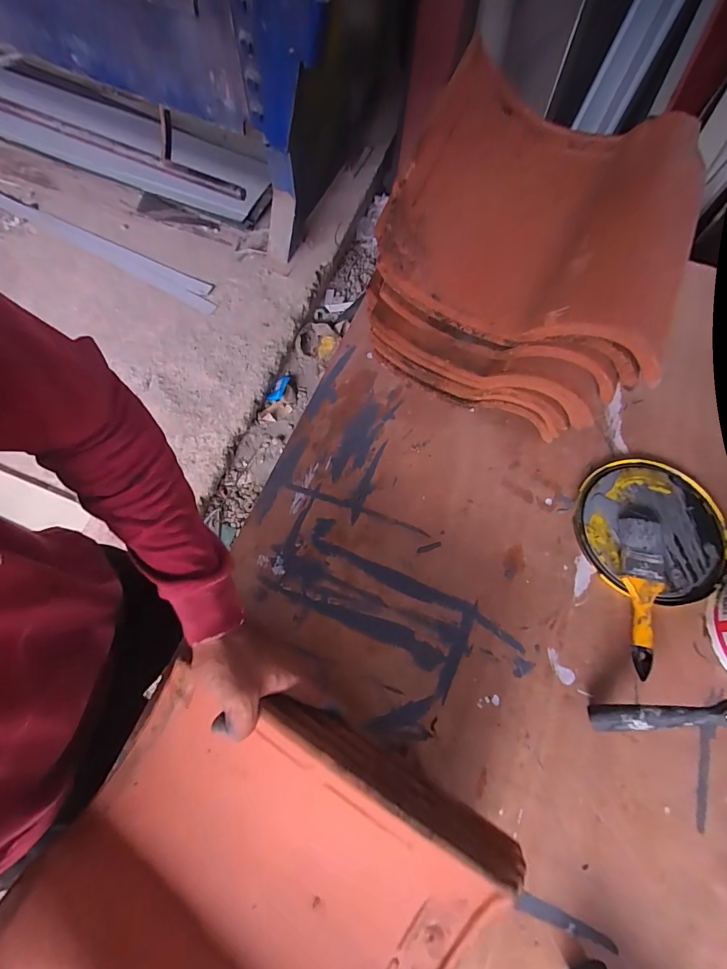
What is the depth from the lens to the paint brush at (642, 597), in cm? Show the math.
Opposite edges: (638, 510), (645, 681)
Actual span parallel to the image plane ≈ 21.2 cm
Span in pixels = √((645 − 638)² + (681 − 510)²) = 171 px
Focal length ≈ 400 px
Depth = focal length × actual span / span in pixels = 400 × 21.2 / 171 = 49.6 cm
